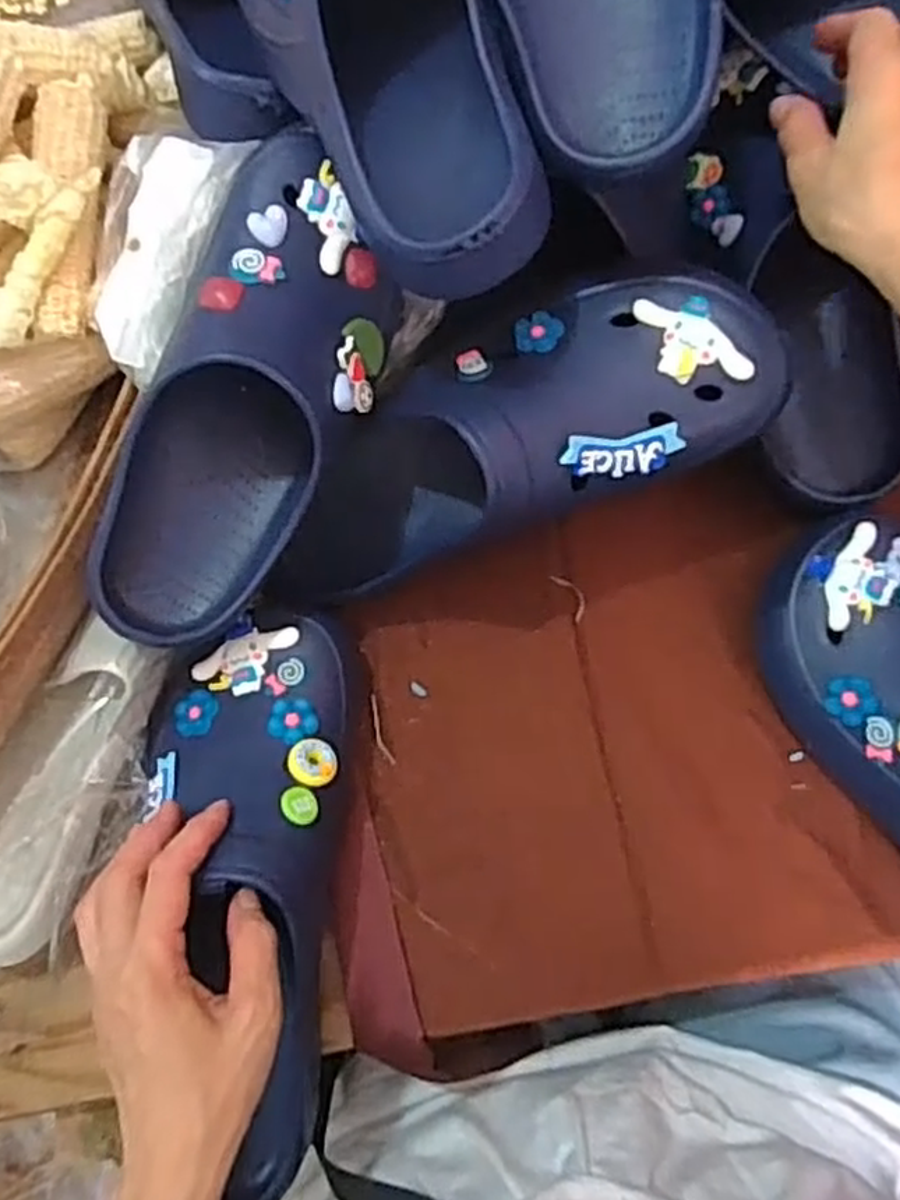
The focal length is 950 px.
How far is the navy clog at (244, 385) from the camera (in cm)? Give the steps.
Opposite edges: (329, 159), (125, 636)
True size ≈ 25.6 cm
Apparent size = √((329 - 125)² + (636 - 159)²) = 519 px
Depth = focal length · true size / apparent size = 950 · 25.6 / 519 = 46.9 cm
